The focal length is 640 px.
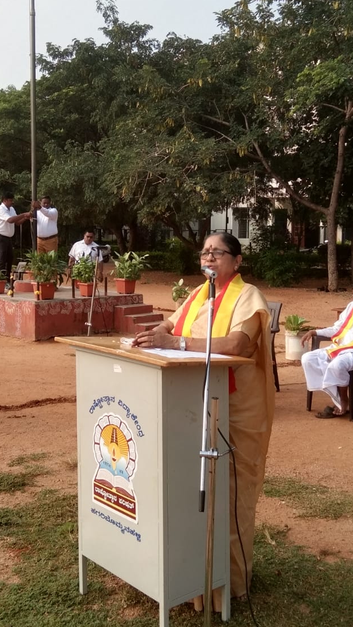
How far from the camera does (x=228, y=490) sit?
8.84 ft

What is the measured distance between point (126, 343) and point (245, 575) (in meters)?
1.17

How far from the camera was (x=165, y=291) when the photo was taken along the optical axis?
1882 centimetres

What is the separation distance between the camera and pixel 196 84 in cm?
1792

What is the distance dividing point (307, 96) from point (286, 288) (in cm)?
616

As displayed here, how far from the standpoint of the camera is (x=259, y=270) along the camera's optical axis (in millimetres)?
20744

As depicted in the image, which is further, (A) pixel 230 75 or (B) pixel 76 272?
(A) pixel 230 75

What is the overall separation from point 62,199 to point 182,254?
16.2 ft

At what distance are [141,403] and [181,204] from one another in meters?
16.9

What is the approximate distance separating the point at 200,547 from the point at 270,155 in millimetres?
17443

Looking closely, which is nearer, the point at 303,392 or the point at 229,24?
the point at 303,392

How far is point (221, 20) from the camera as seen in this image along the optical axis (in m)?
18.1

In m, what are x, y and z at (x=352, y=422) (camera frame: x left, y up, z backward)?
(-1.60, -0.99, -5.97)

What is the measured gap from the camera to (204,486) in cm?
216

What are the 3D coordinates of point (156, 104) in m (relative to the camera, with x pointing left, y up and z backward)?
(0.60, 6.23, -18.73)

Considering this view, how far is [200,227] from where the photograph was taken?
78.4 ft

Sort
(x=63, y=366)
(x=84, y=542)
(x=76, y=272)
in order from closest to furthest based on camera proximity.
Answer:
(x=84, y=542) → (x=63, y=366) → (x=76, y=272)

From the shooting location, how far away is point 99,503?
9.01 feet

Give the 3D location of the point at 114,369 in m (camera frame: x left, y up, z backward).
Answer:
(0.25, -0.22, -2.57)

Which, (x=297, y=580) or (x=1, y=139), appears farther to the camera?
(x=1, y=139)

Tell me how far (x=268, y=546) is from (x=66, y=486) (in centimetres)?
143

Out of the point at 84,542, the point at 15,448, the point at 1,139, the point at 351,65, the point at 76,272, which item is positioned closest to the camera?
the point at 84,542

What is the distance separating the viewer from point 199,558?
2.60 metres
